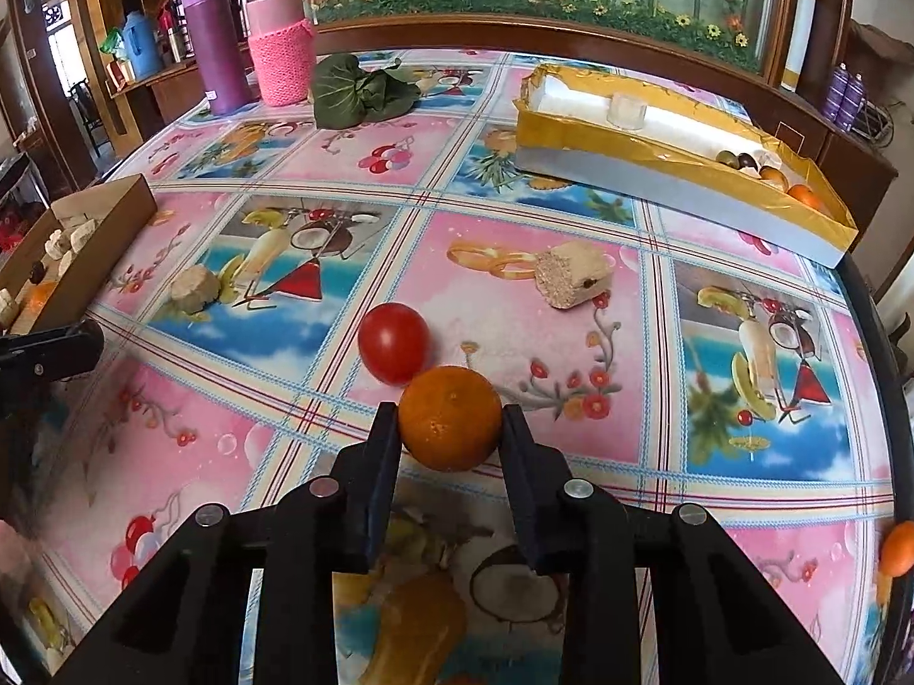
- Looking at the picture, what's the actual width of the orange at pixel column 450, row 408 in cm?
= 3.0
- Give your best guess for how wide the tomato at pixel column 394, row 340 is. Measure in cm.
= 2.9
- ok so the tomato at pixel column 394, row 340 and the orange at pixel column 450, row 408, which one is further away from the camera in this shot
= tomato
